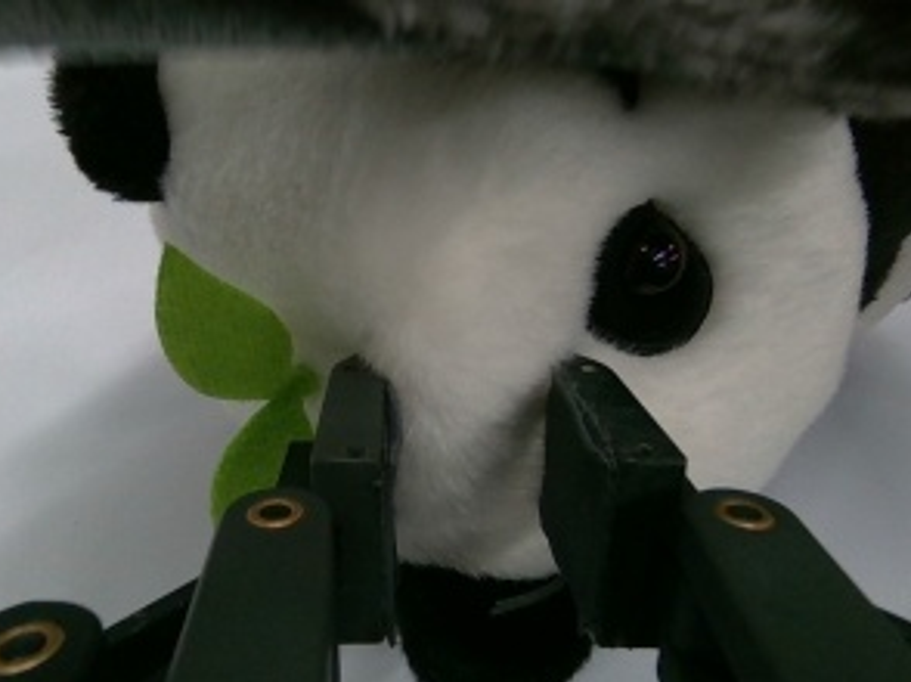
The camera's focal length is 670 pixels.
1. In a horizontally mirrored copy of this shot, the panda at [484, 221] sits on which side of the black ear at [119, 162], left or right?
left
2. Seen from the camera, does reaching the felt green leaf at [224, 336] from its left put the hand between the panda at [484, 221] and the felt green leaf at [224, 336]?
no
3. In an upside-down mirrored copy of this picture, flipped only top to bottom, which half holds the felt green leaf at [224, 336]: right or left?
left
